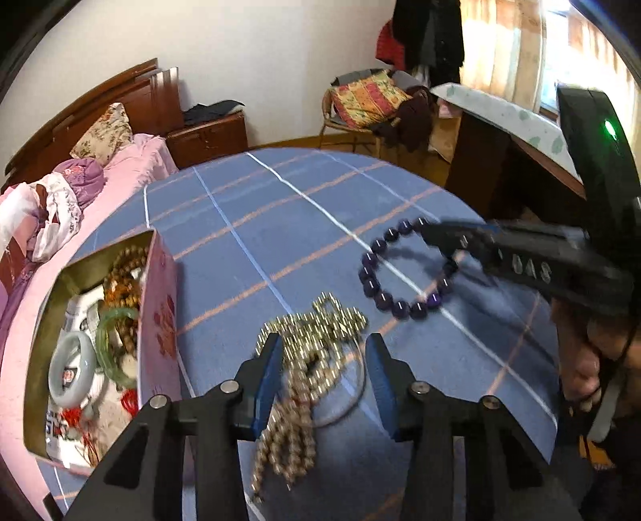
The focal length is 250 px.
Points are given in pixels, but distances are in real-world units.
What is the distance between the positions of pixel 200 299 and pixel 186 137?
1547 mm

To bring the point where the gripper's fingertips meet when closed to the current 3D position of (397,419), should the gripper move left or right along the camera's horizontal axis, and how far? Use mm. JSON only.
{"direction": "right", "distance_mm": 23}

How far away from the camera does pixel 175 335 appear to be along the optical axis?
0.161m

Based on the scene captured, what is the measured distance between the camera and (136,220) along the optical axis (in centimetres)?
25.6

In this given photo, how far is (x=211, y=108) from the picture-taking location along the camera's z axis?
129.3 centimetres

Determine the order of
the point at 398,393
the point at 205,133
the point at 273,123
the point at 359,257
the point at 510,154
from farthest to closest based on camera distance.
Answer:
the point at 273,123, the point at 205,133, the point at 510,154, the point at 359,257, the point at 398,393

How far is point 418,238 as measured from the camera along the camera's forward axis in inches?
8.98

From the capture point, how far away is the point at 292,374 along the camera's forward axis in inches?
5.59

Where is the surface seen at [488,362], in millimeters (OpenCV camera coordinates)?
(118, 61, 139)

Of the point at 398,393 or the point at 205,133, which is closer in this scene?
the point at 398,393

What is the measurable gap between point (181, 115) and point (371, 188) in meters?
1.628

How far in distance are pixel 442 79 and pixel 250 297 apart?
1940 millimetres

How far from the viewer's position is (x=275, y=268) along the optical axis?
0.208m

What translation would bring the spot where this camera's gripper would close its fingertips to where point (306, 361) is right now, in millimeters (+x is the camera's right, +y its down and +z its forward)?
(-10, 18, 17)

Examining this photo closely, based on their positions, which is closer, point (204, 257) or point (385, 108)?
point (204, 257)

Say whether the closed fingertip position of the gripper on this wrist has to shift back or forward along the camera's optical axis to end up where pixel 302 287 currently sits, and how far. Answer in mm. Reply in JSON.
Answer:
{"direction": "forward", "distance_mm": 64}

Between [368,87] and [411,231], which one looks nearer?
[411,231]

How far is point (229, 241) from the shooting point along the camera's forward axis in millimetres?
231

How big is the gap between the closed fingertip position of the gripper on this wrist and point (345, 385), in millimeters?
38

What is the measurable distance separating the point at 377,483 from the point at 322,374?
0.257 ft

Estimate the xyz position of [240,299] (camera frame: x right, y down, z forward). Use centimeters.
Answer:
(-6.4, 1.8, 18.7)

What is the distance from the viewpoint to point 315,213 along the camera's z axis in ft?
0.840

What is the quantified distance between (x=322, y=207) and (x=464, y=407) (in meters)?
0.236

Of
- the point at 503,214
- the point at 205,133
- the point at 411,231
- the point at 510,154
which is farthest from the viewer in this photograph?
the point at 205,133

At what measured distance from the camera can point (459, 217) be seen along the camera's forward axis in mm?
247

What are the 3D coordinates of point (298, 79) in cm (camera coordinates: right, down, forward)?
(-19.0, -157.3, 149.3)

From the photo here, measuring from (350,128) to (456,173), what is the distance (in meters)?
0.598
